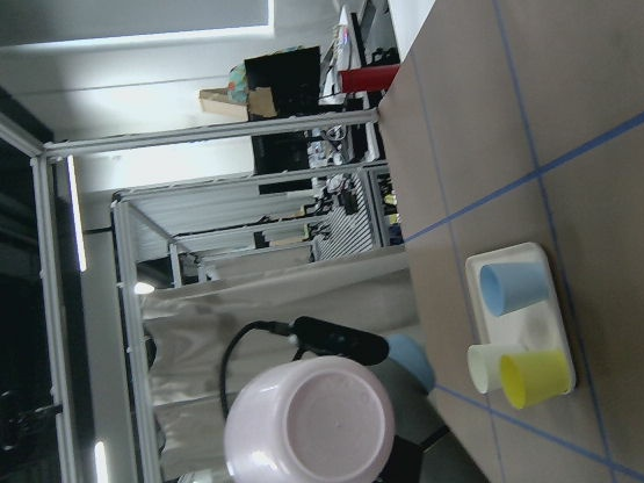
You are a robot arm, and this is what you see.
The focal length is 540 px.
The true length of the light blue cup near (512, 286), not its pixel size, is 96 millimeters.
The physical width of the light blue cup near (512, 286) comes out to 66 millimeters.
